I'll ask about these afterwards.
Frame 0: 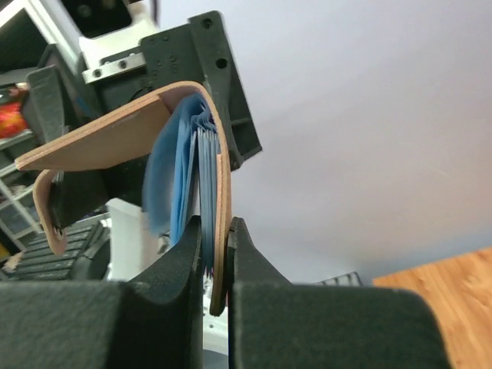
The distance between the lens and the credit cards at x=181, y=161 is 0.127 meters.
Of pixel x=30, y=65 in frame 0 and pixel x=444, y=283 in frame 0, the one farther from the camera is pixel x=30, y=65 in frame 0.
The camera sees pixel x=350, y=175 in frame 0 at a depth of 0.664 meters.
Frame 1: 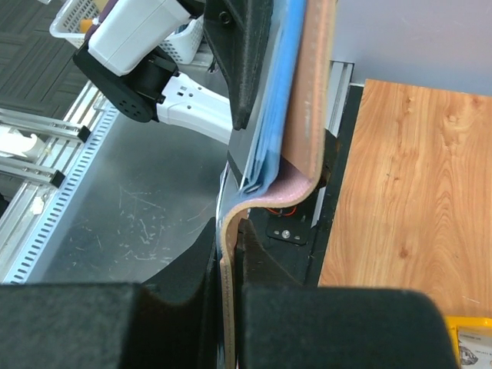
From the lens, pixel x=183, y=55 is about 0.714 meters away.
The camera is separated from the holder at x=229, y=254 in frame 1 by 0.100 meters.
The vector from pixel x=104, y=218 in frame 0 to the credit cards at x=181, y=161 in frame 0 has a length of 0.571 meters.
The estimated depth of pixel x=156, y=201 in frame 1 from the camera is 0.611 meters.
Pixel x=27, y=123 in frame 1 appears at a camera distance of 0.721 meters.
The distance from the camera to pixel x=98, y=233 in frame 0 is 0.606 meters.
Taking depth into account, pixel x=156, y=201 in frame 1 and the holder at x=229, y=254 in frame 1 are 0.536 meters apart.
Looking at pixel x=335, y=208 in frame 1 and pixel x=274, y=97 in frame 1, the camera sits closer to pixel x=274, y=97 in frame 1.
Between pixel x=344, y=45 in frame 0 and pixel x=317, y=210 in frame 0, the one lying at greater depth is pixel x=317, y=210 in frame 0.
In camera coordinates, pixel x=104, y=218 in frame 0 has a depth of 0.634 meters.
